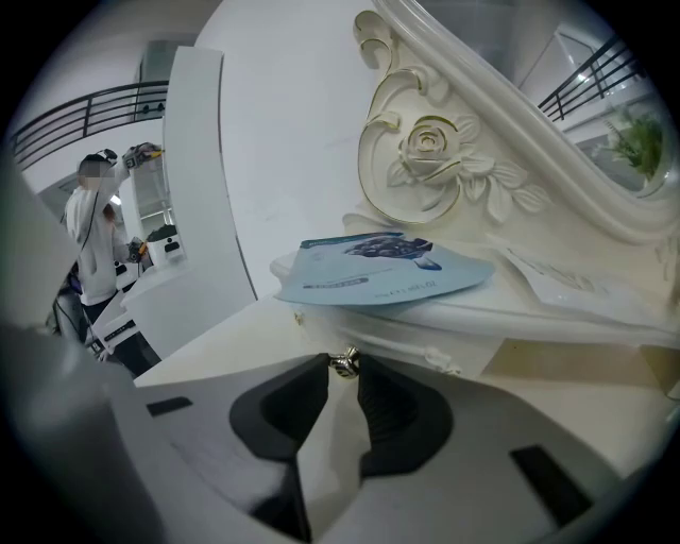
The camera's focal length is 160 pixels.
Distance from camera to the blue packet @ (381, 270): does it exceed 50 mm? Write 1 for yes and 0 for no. 1
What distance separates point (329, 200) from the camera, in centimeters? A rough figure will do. 31 cm
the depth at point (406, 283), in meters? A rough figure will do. 0.07 m
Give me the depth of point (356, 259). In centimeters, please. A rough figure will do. 11 cm
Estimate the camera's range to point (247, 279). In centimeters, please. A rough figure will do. 79 cm
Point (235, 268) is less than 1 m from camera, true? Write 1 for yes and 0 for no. 1
